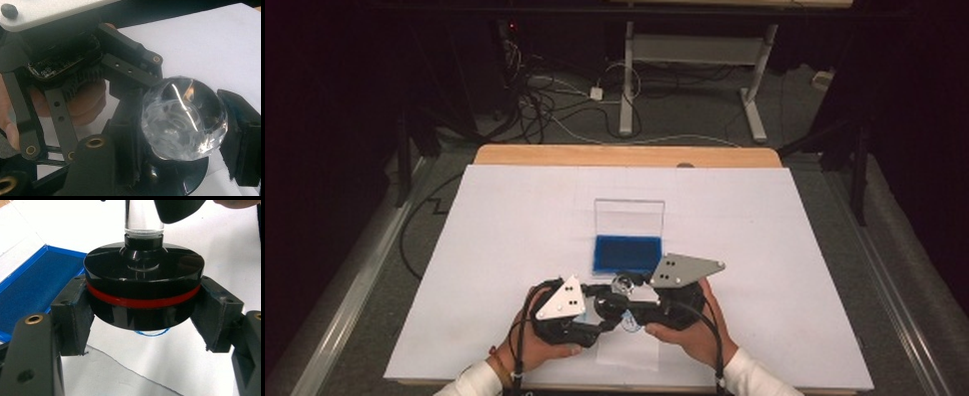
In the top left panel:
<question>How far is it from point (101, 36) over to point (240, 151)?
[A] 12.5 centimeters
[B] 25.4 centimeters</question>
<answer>[A] 12.5 centimeters</answer>
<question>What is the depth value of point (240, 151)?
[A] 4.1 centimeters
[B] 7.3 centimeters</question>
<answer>[B] 7.3 centimeters</answer>
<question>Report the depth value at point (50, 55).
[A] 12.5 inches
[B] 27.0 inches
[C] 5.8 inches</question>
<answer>[C] 5.8 inches</answer>
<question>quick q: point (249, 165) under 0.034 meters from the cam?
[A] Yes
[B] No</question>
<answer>[B] No</answer>
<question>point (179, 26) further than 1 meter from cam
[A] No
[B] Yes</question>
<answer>[A] No</answer>
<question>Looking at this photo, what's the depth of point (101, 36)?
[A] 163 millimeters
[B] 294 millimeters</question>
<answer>[A] 163 millimeters</answer>
